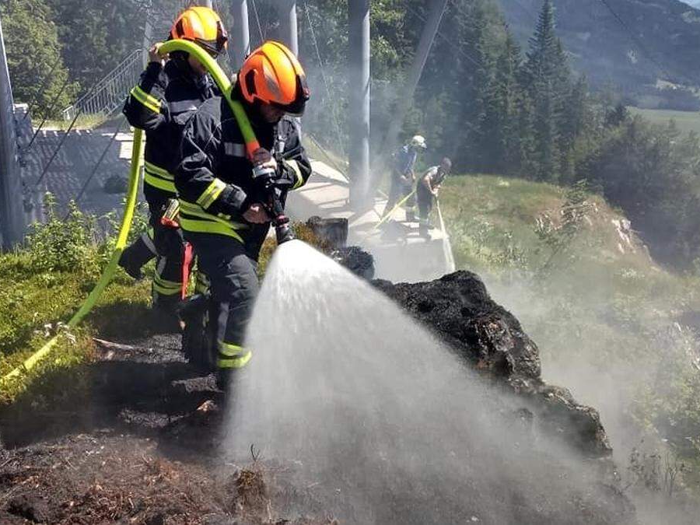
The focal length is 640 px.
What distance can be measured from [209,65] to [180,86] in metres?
0.61

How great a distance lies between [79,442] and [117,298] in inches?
87.8

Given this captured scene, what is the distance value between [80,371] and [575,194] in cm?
1351

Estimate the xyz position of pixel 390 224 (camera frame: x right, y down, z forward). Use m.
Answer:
(0.78, -0.74, 12.47)

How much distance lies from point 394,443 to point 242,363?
3.51 ft

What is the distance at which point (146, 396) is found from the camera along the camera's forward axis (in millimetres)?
4495

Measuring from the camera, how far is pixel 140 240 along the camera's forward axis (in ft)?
17.2

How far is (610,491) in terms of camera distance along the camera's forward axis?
400 centimetres

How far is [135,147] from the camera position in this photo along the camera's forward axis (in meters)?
5.34

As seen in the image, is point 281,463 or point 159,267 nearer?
point 281,463

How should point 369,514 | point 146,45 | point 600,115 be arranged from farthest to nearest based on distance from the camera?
1. point 600,115
2. point 146,45
3. point 369,514

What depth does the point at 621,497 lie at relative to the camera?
394 centimetres

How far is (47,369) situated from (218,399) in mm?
1269

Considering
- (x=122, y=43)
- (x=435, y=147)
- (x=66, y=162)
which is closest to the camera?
(x=66, y=162)

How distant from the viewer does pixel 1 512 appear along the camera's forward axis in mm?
3151

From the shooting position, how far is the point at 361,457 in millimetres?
3853

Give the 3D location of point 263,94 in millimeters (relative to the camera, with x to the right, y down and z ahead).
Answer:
(-491, -953, 3665)

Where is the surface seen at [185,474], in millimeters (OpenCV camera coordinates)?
(-892, 1149, 3520)

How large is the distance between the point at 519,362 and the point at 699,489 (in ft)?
7.56

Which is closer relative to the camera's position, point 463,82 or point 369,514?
point 369,514

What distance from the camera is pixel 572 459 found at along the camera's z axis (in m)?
4.40

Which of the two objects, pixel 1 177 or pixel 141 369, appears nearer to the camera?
pixel 141 369

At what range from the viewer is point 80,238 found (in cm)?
649
